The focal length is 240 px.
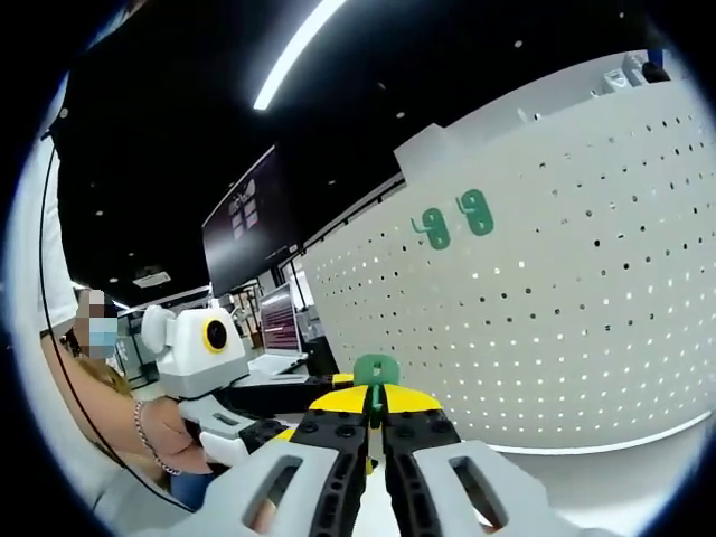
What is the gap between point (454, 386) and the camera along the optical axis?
0.270 m

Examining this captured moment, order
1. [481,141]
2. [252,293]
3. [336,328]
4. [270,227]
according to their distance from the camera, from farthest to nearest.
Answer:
[252,293], [481,141], [270,227], [336,328]

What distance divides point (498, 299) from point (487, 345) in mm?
55

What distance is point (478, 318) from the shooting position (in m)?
0.231

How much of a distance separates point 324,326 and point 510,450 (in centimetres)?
40.6

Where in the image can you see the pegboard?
(583, 302)

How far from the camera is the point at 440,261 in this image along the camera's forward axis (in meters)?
0.251

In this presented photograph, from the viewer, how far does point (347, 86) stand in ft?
6.248

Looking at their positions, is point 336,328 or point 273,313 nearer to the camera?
point 336,328

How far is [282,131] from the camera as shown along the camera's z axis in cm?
229.4

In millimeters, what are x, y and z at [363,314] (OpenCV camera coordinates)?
(-13, 63, 369)

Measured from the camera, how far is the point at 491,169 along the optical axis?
7.23 inches

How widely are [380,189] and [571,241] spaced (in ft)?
12.633

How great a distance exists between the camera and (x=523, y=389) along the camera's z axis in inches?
7.89

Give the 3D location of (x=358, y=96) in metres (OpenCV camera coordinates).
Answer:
(-0.138, -1.969, 2.074)

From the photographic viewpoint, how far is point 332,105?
213.4 centimetres

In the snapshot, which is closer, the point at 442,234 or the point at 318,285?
the point at 442,234

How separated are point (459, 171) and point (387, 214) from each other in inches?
4.22
